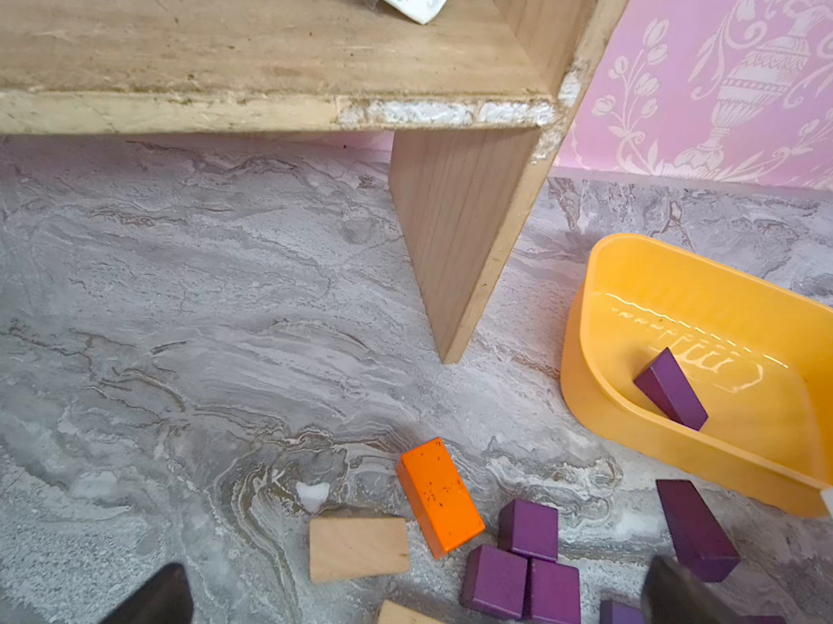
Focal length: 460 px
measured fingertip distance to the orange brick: 0.20 m
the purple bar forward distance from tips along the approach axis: 0.16 m
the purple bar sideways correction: 0.19 m right
